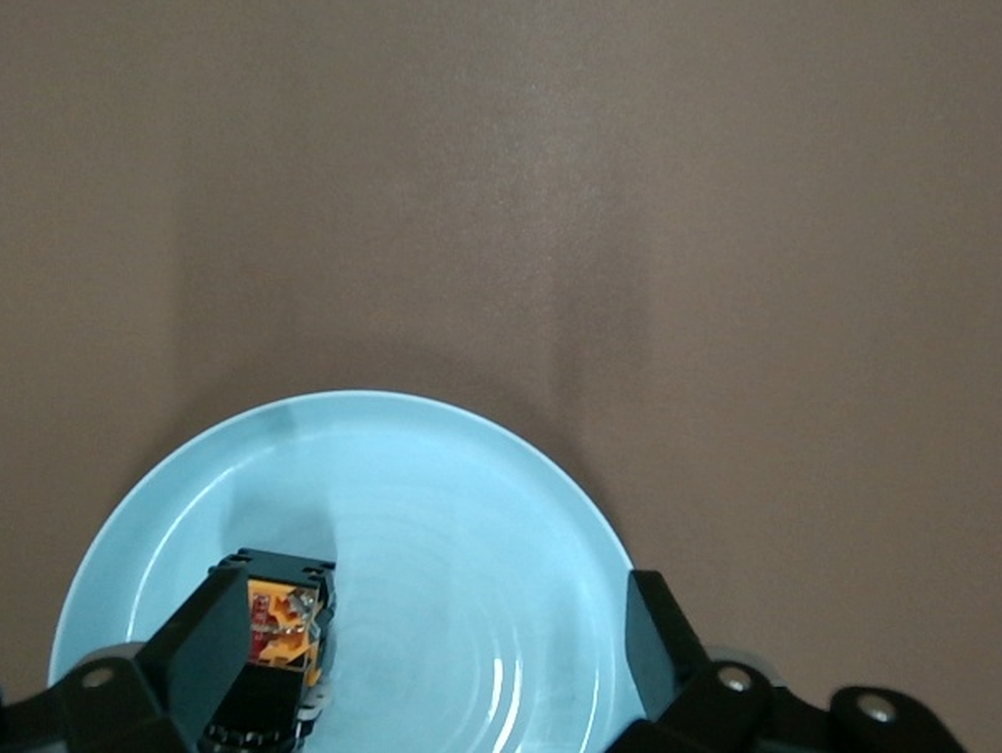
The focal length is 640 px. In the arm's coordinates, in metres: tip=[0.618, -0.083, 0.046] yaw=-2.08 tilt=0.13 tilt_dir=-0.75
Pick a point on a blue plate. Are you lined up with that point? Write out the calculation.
Blue plate: at (438, 522)
Going straight down, the gripper lands at: (442, 559)
Gap right in the image ~ 0.000 m
Gap up in the image ~ 0.013 m
Image right, in the arm's axes = (cos(yaw), sin(yaw)) = (cos(-2.08), sin(-2.08)) = (-0.487, -0.873)
Image up, in the arm's axes = (-sin(yaw), cos(yaw)) = (0.873, -0.487)
Move = gap right * image right + gap up * image up = 0.000 * (-0.487, -0.873) + 0.013 * (0.873, -0.487) = (0.011, -0.006) m
Target = tip + move = (0.618, -0.083) + (0.011, -0.006) = (0.629, -0.089) m
Length of the move = sqrt(0.011**2 + (-0.006)**2) = 0.013 m
Lined up (within 0.02 m)? 0.013 < 0.02, so yes
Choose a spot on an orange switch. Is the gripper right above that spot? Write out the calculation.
Orange switch: at (283, 621)
Going straight down, the gripper lands at: (442, 559)
Gap right in the image ~ -0.046 m
Gap up in the image ~ -0.011 m
Image right, in the arm's axes = (cos(yaw), sin(yaw)) = (cos(-2.08), sin(-2.08)) = (-0.487, -0.873)
Image up, in the arm's axes = (-sin(yaw), cos(yaw)) = (0.873, -0.487)
Move = gap right * image right + gap up * image up = -0.046 * (-0.487, -0.873) + (-0.011) * (0.873, -0.487) = (0.013, 0.046) m
Target = tip + move = (0.618, -0.083) + (0.013, 0.046) = (0.631, -0.037) m
Length of the move = sqrt(0.013**2 + 0.046**2) = 0.048 m
Lined up (within 0.02 m)? 0.048 >= 0.02, so no
